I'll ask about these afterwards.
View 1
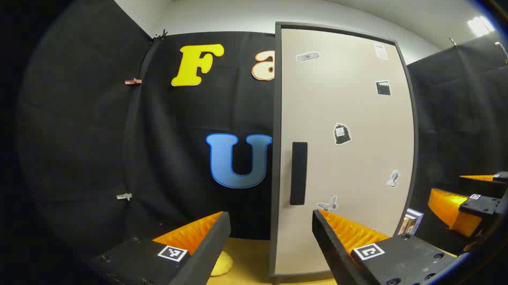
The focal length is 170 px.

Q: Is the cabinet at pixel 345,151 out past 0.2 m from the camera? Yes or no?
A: Yes
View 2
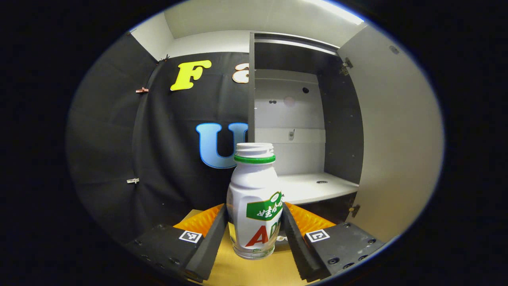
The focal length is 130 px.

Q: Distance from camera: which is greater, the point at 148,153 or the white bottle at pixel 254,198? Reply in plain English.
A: I'd go with the point at 148,153.
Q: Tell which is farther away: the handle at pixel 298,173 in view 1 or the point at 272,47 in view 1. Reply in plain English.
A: The more distant is the point at 272,47 in view 1.
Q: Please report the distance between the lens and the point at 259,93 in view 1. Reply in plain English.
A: Its depth is about 0.819 m.
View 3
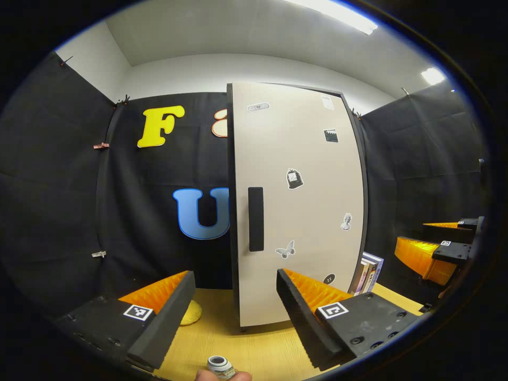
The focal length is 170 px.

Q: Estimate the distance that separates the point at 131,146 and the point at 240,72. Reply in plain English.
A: roughly 0.992 m
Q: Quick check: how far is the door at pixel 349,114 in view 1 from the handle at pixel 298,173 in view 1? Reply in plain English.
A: About 0.187 m, straight-line.
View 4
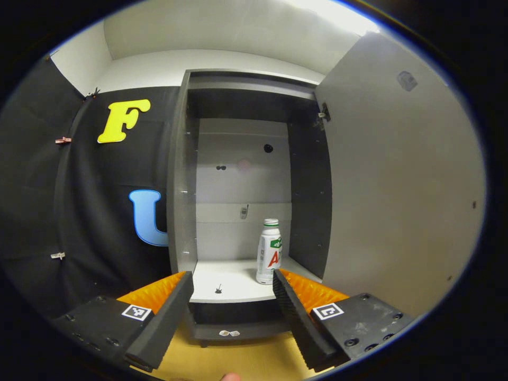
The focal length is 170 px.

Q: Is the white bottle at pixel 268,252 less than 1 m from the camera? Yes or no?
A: Yes
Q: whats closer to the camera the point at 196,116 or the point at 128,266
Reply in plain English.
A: Looks like the point at 196,116.
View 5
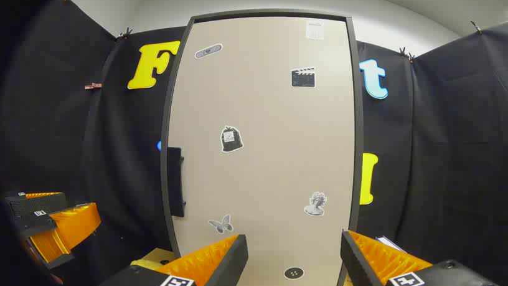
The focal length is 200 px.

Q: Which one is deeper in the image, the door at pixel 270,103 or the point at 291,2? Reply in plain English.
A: The point at 291,2 is deeper.
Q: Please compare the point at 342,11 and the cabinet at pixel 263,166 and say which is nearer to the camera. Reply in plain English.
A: The cabinet at pixel 263,166 is closer to the camera.
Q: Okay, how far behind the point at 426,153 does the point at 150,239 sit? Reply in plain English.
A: It's 0.149 m farther away.
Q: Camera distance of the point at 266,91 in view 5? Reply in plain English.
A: Maybe 0.352 m.
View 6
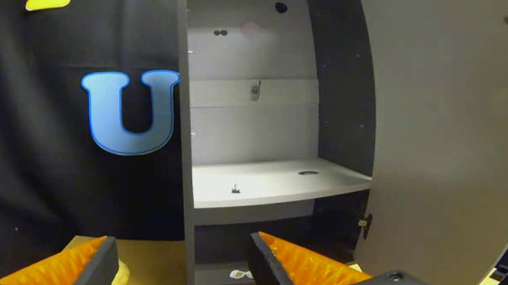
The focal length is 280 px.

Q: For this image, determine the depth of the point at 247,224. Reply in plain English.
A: That's 0.710 m.
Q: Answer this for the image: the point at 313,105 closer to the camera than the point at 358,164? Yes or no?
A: No
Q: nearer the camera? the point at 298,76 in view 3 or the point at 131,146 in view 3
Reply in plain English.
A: The point at 131,146 in view 3 is nearer.
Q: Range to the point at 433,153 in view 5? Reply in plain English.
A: 0.696 m.
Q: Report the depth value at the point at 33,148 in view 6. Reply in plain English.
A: Estimated at 0.646 m.
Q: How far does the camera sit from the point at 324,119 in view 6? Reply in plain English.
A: Somewhere near 0.714 m.
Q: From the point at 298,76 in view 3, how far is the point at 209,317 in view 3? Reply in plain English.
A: They're about 1.755 m apart.
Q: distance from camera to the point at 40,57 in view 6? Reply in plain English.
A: Estimated at 0.619 m.
